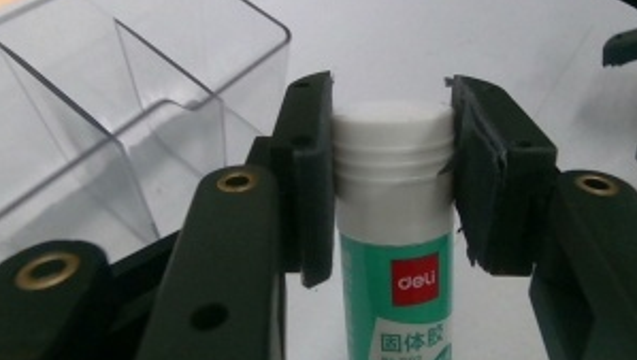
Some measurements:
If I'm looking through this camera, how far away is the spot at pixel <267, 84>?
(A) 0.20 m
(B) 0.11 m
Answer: (A) 0.20 m
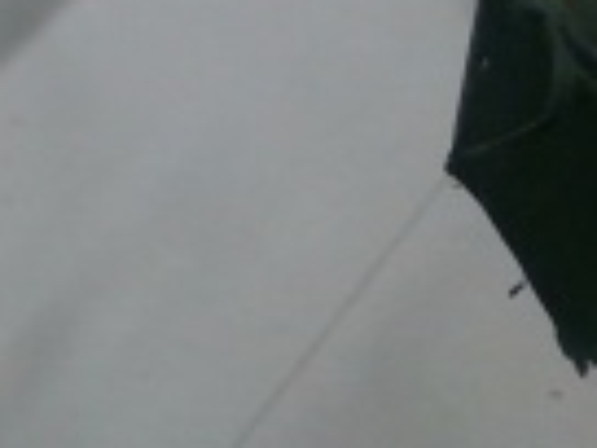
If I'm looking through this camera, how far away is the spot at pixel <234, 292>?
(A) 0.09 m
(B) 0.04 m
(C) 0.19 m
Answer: (C) 0.19 m
